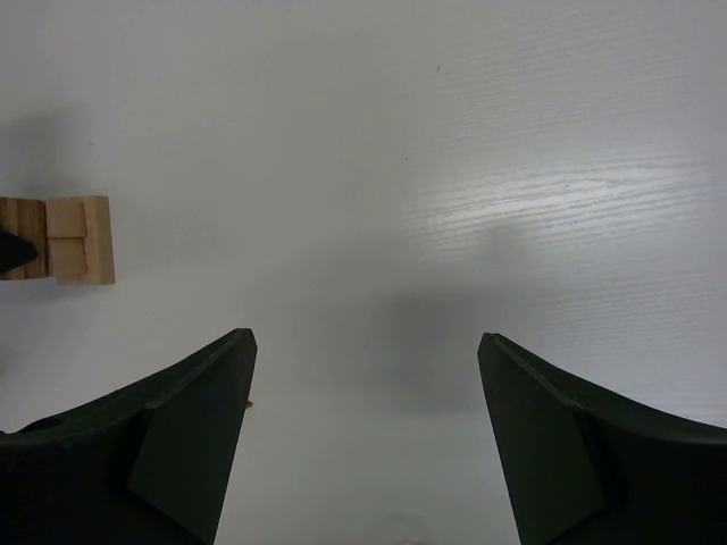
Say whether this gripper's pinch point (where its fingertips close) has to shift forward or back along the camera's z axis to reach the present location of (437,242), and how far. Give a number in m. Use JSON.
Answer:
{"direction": "forward", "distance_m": 0.155}

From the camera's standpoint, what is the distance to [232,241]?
34.7 cm

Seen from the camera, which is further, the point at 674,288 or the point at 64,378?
the point at 64,378

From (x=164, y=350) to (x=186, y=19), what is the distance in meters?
0.263

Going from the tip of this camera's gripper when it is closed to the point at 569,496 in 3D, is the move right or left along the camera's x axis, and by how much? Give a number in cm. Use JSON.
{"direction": "right", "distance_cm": 3.9}

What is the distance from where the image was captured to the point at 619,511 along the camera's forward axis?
6.5 centimetres

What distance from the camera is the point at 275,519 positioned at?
0.360 metres

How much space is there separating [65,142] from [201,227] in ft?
0.505

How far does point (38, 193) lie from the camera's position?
1.297 ft

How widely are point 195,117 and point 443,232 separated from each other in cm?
21.2

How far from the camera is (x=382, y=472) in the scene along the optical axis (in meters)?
0.331

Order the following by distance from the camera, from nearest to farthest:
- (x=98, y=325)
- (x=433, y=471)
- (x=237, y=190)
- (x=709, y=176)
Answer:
(x=709, y=176)
(x=433, y=471)
(x=237, y=190)
(x=98, y=325)

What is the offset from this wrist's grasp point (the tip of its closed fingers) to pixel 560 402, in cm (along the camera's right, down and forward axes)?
(3.9, 0.2, -6.4)

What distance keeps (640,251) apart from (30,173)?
1.615 feet

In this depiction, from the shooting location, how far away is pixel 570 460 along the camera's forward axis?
81mm

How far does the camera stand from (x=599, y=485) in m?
0.070

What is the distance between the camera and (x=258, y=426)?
1.168 feet

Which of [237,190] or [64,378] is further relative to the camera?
[64,378]

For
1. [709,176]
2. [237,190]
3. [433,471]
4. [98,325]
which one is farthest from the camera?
[98,325]

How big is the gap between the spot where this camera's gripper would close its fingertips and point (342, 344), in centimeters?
18.4

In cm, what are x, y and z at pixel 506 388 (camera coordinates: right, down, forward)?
(3.6, 2.9, 11.8)

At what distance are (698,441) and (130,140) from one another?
1.352 ft

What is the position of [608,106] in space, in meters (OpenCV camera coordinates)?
(0.143, -0.104, 0.268)

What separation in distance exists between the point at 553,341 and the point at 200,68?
1.065 ft

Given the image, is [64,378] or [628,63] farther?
[64,378]

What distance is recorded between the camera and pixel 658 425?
0.070m

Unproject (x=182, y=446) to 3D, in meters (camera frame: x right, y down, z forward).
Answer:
(-0.039, 0.035, 0.092)
